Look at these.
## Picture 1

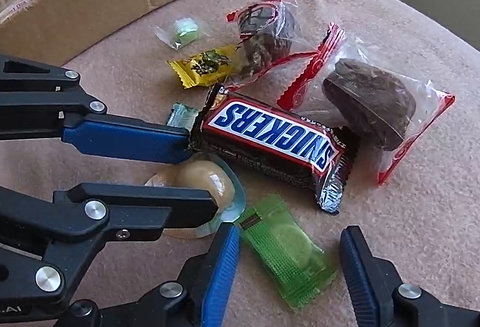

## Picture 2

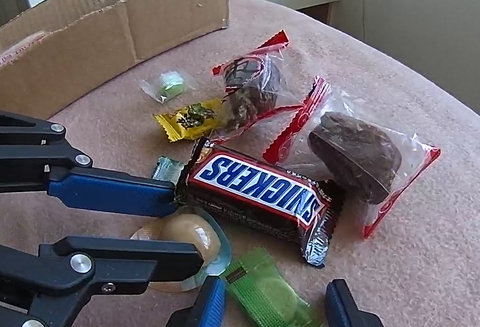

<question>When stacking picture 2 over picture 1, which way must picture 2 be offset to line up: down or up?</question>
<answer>up</answer>
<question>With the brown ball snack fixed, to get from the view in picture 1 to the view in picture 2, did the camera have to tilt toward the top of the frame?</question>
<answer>yes</answer>
